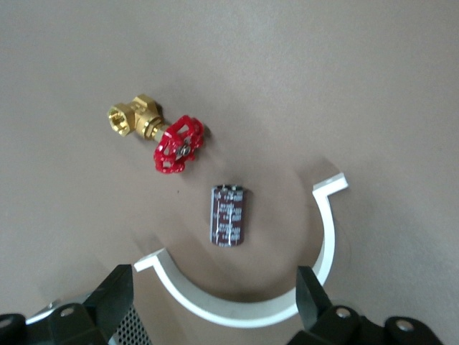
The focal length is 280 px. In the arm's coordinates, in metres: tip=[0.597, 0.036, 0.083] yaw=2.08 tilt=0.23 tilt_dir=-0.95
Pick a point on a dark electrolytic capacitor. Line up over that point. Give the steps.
Dark electrolytic capacitor: pixel (230, 214)
Going straight down, the gripper lands at: (236, 243)
Error right in the picture ≈ -0.004 m
Error up in the picture ≈ 0.024 m
Picture right, in the arm's axes = (cos(yaw), sin(yaw)) = (cos(2.08), sin(2.08)) = (-0.487, 0.873)
Picture up, in the arm's axes = (-sin(yaw), cos(yaw)) = (-0.873, -0.487)
Move = error right × picture right + error up × picture up = -0.004 × (-0.487, 0.873) + 0.024 × (-0.873, -0.487) = (-0.019, -0.015) m
Goal = tip + move = (0.597, 0.036) + (-0.019, -0.015) = (0.578, 0.021) m
Length of the move = √((-0.019)² + (-0.015)²) = 0.024 m
Lined up already (within 0.02 m)? 0.024 ≥ 0.02, so no
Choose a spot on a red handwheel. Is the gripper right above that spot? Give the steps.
Red handwheel: pixel (184, 150)
Going straight down, the gripper lands at: (236, 243)
Error right in the picture ≈ -0.039 m
Error up in the picture ≈ 0.076 m
Picture right, in the arm's axes = (cos(yaw), sin(yaw)) = (cos(2.08), sin(2.08)) = (-0.487, 0.873)
Picture up, in the arm's axes = (-sin(yaw), cos(yaw)) = (-0.873, -0.487)
Move = error right × picture right + error up × picture up = -0.039 × (-0.487, 0.873) + 0.076 × (-0.873, -0.487) = (-0.047, -0.071) m
Goal = tip + move = (0.597, 0.036) + (-0.047, -0.071) = (0.550, -0.035) m
Length of the move = √((-0.047)² + (-0.071)²) = 0.085 m
Lined up (within 0.02 m)? 0.085 ≥ 0.02, so no
